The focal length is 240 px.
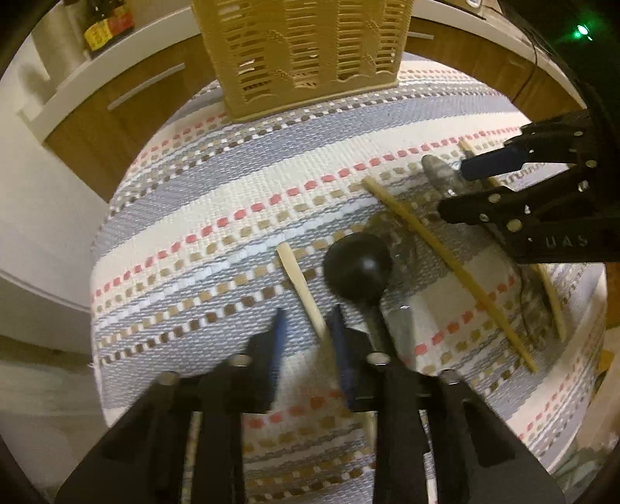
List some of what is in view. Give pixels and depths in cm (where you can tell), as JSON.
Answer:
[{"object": "striped cloth", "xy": [217, 186], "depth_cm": 16.5}, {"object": "black ladle", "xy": [359, 270], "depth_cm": 12.9}, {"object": "pale chopstick", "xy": [301, 284], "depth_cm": 13.7}, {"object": "beige basket", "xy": [306, 49]}]

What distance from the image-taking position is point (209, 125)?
19.1 cm

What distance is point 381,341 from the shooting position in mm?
124

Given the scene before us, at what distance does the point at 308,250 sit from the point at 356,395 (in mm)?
95

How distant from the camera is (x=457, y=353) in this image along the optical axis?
0.117m

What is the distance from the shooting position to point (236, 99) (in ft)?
0.548

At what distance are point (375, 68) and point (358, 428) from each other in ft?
0.954

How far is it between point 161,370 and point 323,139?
0.689ft

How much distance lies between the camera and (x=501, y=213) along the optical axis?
0.089 m

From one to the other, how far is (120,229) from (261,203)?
134mm

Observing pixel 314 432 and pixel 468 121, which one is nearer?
pixel 314 432

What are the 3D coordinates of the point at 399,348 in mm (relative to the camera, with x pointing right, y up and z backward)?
(51, -55, -122)

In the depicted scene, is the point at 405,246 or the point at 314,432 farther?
the point at 405,246

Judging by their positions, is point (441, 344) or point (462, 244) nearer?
point (441, 344)

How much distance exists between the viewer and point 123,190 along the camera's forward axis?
0.175 meters

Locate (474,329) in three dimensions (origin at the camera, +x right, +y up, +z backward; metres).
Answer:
(0.107, -0.050, -0.122)

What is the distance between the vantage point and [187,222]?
0.514 ft

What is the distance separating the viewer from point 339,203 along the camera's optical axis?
0.155m
